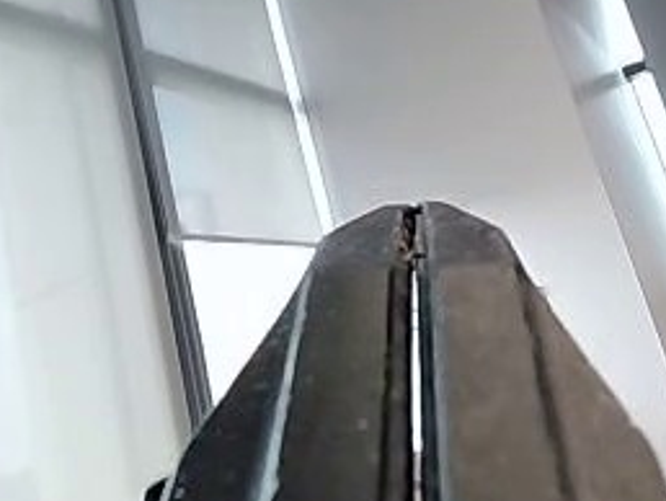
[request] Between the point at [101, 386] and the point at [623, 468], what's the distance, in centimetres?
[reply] Close to 189.7 cm.
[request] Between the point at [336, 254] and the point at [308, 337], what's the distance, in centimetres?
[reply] Close to 1.3 cm.
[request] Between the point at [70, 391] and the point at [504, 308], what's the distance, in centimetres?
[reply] Close to 183.6 cm.
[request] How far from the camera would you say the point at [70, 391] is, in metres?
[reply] 1.785 m.
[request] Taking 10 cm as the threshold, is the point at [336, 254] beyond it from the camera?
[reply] no
